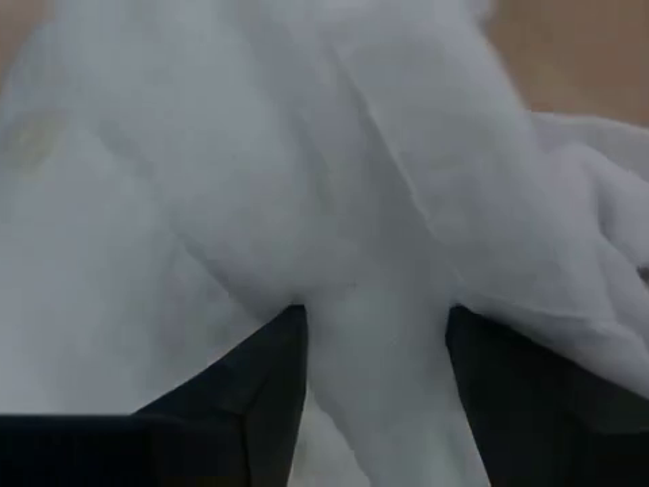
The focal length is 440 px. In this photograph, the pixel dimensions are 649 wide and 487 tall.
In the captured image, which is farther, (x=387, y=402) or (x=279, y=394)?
(x=387, y=402)

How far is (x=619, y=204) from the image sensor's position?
0.09 metres

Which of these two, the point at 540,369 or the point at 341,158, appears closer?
the point at 540,369

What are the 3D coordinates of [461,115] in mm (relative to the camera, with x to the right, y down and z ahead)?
(31, -28, 96)

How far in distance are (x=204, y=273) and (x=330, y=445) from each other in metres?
0.06

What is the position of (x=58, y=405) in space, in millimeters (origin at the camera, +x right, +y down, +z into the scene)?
(-72, 44, 120)

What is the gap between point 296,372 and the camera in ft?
0.28

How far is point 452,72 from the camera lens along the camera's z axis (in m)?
0.10

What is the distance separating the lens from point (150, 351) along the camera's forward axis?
0.394ft

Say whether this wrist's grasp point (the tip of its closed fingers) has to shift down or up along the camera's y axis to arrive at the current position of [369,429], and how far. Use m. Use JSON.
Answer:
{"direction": "down", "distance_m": 0.029}

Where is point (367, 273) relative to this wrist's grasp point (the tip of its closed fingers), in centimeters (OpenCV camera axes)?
(-0.3, -1.1, 0.1)

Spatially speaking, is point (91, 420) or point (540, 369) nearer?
point (91, 420)

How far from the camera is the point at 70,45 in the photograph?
0.12 metres

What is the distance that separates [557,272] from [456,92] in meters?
0.04

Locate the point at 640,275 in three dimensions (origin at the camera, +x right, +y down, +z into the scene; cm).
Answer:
(6.4, 0.6, 8.6)

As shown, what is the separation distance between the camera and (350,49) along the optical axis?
10.6 cm

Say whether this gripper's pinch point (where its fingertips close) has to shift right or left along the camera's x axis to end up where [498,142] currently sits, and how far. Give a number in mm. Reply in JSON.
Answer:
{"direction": "right", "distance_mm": 23}

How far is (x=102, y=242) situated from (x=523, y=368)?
0.353ft

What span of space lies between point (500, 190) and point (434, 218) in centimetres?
1.6

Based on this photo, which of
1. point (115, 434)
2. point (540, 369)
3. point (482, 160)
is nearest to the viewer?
point (115, 434)

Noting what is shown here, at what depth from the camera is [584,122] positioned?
0.10m

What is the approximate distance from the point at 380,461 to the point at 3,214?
121mm

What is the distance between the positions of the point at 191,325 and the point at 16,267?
0.164ft

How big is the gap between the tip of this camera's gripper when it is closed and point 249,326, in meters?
0.04

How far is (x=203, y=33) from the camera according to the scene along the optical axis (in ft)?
0.38

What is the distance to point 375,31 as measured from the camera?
0.338 ft

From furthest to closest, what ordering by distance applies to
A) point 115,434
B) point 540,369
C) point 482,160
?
point 482,160 → point 540,369 → point 115,434
